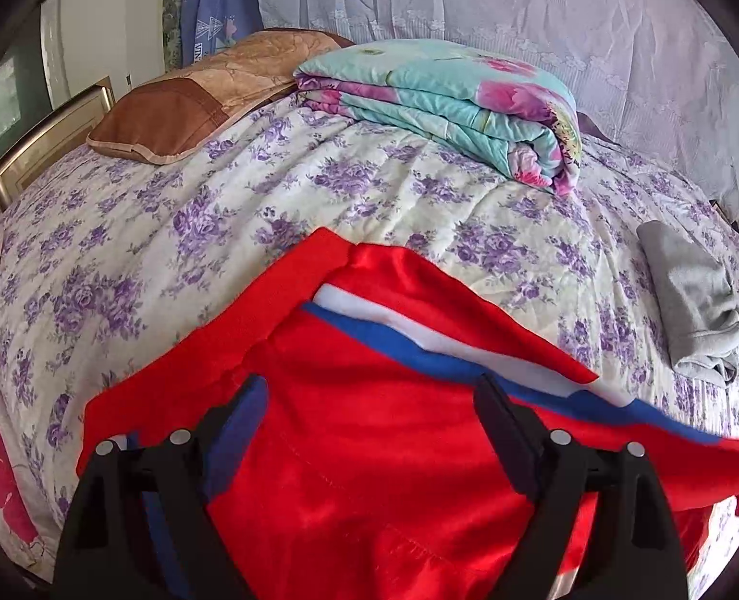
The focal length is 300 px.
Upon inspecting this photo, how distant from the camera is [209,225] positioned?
22.6 cm

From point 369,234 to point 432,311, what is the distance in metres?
0.091

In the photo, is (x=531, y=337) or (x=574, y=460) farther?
(x=531, y=337)

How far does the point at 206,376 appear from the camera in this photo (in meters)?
0.147

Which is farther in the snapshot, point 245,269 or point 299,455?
point 245,269

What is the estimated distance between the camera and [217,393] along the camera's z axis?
0.143 m

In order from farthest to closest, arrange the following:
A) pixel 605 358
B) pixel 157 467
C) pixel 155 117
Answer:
pixel 155 117
pixel 605 358
pixel 157 467

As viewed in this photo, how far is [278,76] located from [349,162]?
307 mm

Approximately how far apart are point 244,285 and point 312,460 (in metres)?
0.126

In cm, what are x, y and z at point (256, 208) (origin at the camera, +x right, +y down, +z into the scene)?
(-10.0, -8.2, 24.0)

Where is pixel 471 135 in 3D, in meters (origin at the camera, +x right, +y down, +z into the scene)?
(0.130, -0.211, 0.320)

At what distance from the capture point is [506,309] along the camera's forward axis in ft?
0.671

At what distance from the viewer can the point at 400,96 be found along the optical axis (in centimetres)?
33.4

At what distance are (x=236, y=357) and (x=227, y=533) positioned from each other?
0.101m

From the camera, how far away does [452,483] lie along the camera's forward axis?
127mm

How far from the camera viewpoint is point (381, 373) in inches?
6.29

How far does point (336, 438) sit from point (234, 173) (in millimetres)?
254

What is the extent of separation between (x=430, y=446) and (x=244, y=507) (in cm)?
10.2

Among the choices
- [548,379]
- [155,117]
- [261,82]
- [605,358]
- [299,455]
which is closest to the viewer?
[299,455]

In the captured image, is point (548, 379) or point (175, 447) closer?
point (175, 447)

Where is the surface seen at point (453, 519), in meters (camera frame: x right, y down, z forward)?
(0.042, 0.109, 0.114)

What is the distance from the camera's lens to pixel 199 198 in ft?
0.695

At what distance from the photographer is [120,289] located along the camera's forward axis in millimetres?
156
